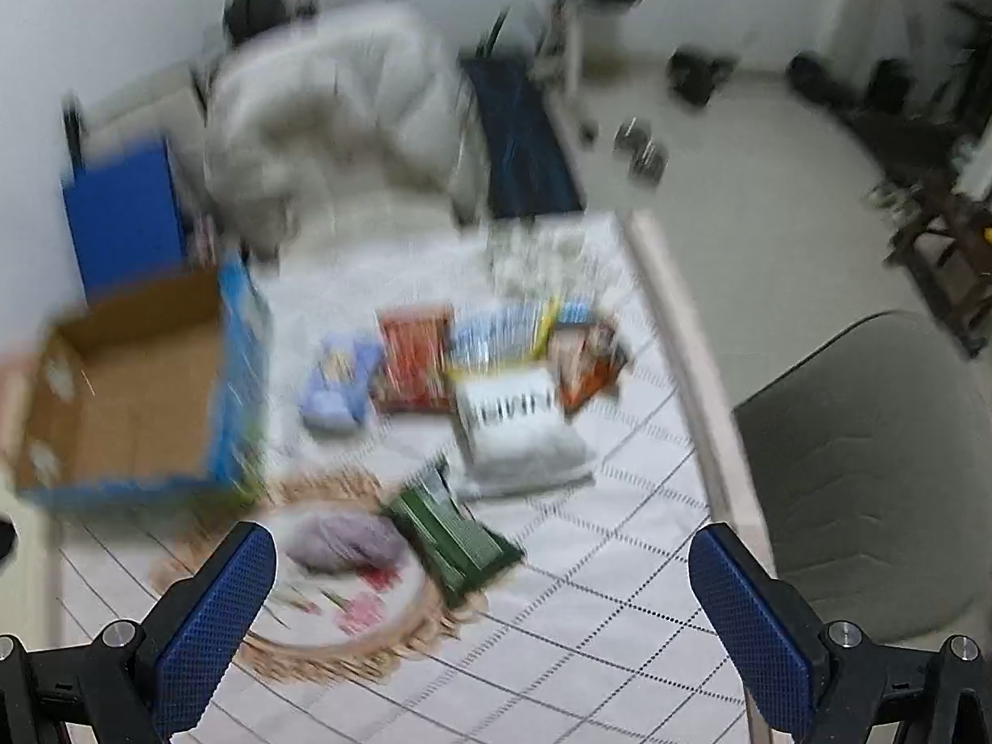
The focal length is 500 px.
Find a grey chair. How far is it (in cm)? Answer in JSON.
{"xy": [881, 474], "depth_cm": 42.6}
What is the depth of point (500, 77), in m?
1.679
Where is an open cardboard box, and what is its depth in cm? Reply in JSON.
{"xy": [123, 401], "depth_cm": 56.6}
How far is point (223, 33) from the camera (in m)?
1.416
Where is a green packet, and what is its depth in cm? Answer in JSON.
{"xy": [454, 538], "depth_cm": 46.2}
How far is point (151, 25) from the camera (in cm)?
103.7
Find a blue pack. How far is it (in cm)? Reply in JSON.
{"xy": [341, 385], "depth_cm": 53.4}
